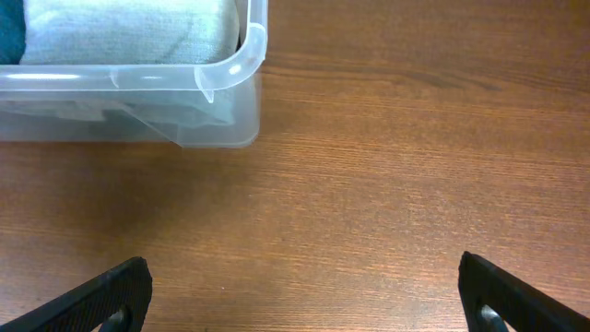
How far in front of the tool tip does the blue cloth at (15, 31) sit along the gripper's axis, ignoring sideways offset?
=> Something like 5.8 in.
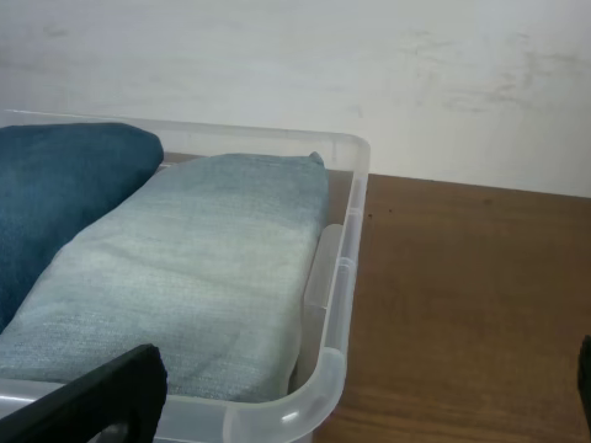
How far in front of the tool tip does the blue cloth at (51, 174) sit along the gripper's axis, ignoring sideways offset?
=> Something like 7.2 in.
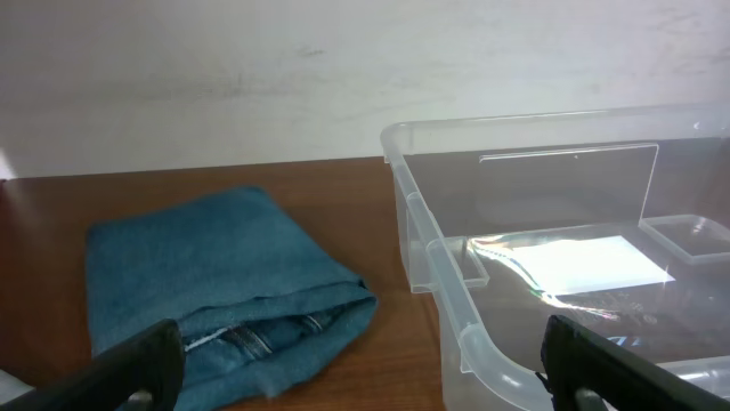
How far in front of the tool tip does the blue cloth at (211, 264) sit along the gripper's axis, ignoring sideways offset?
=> Something like 7.0 in.
